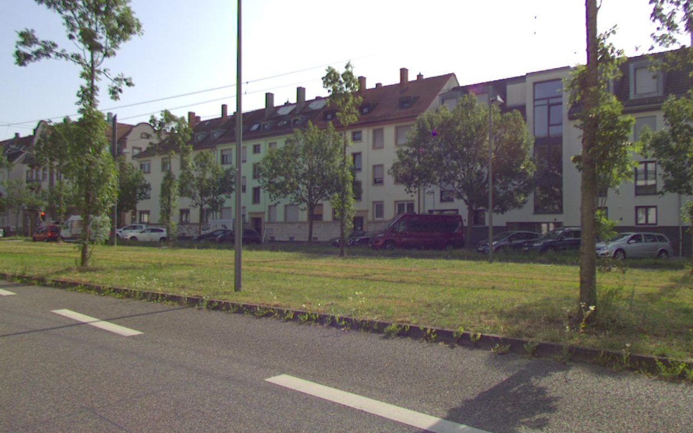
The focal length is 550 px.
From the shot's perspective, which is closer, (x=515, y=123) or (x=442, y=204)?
(x=515, y=123)

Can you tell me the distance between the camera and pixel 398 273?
15.1 metres

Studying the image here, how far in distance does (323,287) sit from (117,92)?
29.6ft

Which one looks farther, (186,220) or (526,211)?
(186,220)

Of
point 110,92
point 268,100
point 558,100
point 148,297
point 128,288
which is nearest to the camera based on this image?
point 148,297

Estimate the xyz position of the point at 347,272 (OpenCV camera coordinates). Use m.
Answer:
(0.03, 1.54, 15.51)

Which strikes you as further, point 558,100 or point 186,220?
point 186,220

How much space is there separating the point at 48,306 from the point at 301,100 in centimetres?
5080

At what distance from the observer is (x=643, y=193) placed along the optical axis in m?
35.1

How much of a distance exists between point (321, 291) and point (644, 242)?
21.4 metres

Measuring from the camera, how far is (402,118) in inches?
1797

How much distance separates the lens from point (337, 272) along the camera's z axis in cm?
1542

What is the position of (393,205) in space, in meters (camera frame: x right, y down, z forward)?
(3.97, -0.91, 46.75)

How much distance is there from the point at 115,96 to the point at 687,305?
14.8 meters

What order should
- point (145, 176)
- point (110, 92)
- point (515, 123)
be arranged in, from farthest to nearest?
point (145, 176) → point (515, 123) → point (110, 92)

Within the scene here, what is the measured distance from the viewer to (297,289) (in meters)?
10.7

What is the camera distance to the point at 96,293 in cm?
1169

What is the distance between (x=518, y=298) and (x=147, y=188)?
176ft

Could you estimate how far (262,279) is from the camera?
12.7 metres

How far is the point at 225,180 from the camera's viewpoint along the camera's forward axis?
1982 inches

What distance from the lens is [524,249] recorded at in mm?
28211

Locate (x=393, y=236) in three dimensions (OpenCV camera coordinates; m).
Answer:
(2.86, 1.17, 33.55)

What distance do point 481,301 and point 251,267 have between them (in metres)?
9.59
